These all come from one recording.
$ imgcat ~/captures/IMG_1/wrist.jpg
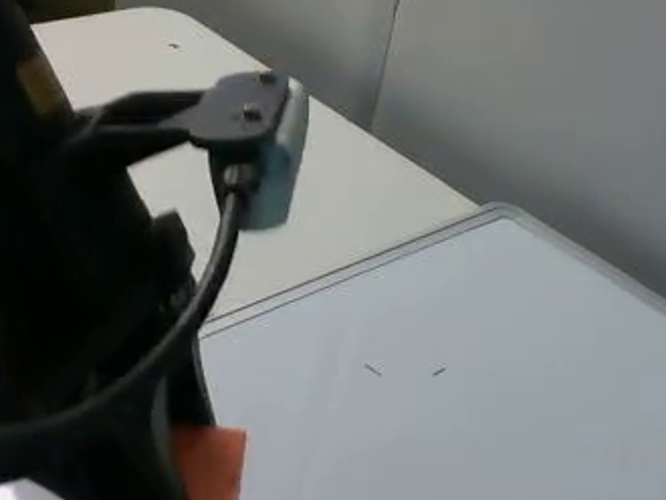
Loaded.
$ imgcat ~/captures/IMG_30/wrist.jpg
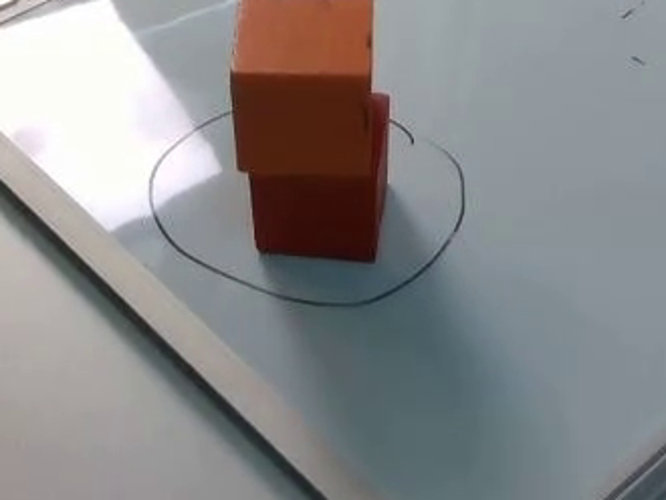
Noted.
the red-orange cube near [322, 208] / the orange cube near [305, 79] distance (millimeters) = 67
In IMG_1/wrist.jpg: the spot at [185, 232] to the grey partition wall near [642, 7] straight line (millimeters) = 540
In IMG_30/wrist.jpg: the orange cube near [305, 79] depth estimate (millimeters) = 432
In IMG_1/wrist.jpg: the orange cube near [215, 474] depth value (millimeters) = 423
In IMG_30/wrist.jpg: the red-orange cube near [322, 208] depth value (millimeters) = 483
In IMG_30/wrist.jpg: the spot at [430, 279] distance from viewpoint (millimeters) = 500
